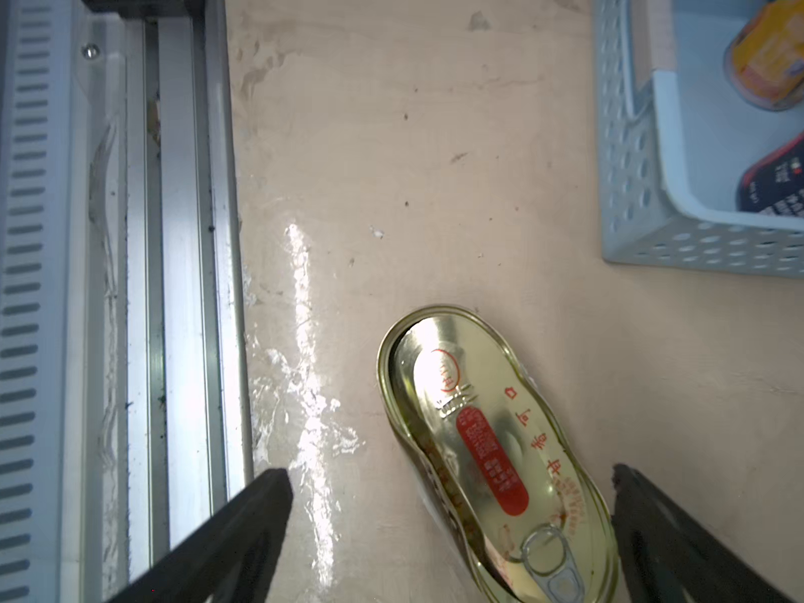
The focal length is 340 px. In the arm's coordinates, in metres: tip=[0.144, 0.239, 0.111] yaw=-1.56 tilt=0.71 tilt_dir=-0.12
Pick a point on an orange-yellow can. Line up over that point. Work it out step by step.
Orange-yellow can: pixel (803, 38)
Spot straight below the gripper: (436, 450)
Error right in the image ~ 0.221 m
Error up in the image ~ 0.225 m
Image right, in the arm's axes = (cos(yaw), sin(yaw)) = (cos(-1.56), sin(-1.56)) = (0.011, -1.000)
Image up, in the arm's axes = (-sin(yaw), cos(yaw)) = (1.000, 0.011)
Move = error right * image right + error up * image up = 0.221 * (0.011, -1.000) + 0.225 * (1.000, 0.011) = (0.227, -0.219) m
Target = tip + move = (0.144, 0.239) + (0.227, -0.219) = (0.371, 0.020) m
Distance to move = sqrt(0.227**2 + (-0.219)**2) = 0.315 m
Lined up already (within 0.02 m)? 0.315 >= 0.02, so no
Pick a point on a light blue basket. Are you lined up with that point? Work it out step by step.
Light blue basket: pixel (719, 139)
Spot straight below the gripper: (436, 450)
Error right in the image ~ 0.205 m
Error up in the image ~ 0.193 m
Image right, in the arm's axes = (cos(yaw), sin(yaw)) = (cos(-1.56), sin(-1.56)) = (0.011, -1.000)
Image up, in the arm's axes = (-sin(yaw), cos(yaw)) = (1.000, 0.011)
Move = error right * image right + error up * image up = 0.205 * (0.011, -1.000) + 0.193 * (1.000, 0.011) = (0.195, -0.203) m
Target = tip + move = (0.144, 0.239) + (0.195, -0.203) = (0.339, 0.036) m
Distance to move = sqrt(0.195**2 + (-0.203)**2) = 0.281 m
Lined up (within 0.02 m)? 0.281 >= 0.02, so no
